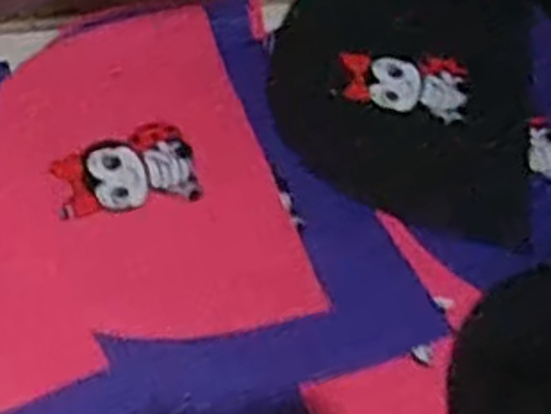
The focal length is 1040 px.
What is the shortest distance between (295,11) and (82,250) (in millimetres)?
285

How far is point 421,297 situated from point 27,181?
286mm

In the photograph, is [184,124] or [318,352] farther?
[184,124]

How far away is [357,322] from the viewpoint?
2.333 ft

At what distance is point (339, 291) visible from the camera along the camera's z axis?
2.365 feet

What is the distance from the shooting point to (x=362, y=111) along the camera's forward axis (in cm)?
83.0

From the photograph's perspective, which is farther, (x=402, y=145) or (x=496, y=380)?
(x=402, y=145)

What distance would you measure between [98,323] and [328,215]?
185mm

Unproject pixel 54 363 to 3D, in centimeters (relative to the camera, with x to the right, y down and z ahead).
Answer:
(-14.0, 9.9, 65.2)

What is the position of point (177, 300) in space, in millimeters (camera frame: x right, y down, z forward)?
(-67, 63, 704)

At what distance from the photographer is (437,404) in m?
0.685

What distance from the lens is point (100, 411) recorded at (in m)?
0.636

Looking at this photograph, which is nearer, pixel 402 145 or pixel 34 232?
pixel 34 232

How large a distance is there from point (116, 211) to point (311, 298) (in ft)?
0.491

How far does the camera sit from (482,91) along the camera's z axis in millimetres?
844

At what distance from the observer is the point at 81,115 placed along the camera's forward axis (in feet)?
2.548

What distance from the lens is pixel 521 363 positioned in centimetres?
70.3

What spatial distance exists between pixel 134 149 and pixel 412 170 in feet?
0.688

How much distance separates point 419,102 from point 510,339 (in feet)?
0.707

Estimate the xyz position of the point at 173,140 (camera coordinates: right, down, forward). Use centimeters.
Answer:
(-7.6, -5.0, 77.3)

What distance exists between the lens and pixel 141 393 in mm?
652
